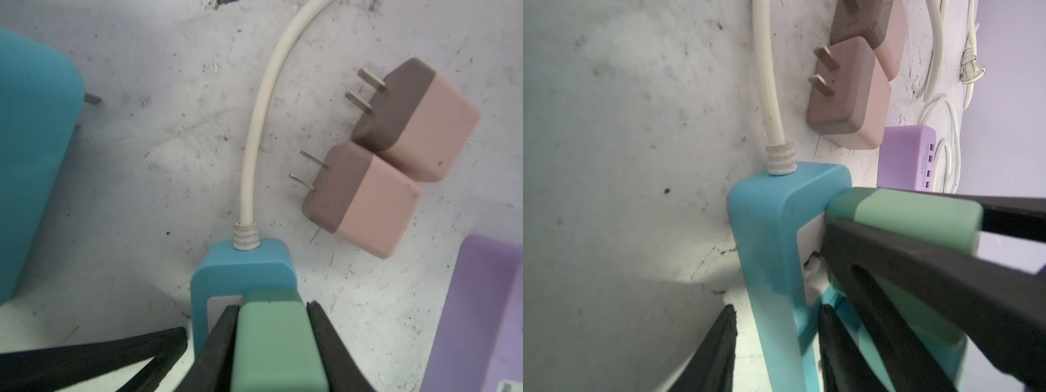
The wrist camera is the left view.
what is distance between the surface at (221, 194) and the blurred blue block at (18, 153)
Give it in millimeters. 83
The blurred blue block at (18, 153) and the plug at (272, 342): which of them is farther from the lens? blurred blue block
Does the surface at (495, 327) or the surface at (216, 334) sit farther from the camera? surface at (495, 327)
Looking at this photo, what's the depth of the teal strip at (220, 271), in millimeters? 101
How far into the scene is the purple strip at (491, 306), counting from the camera, in millimeters? 110
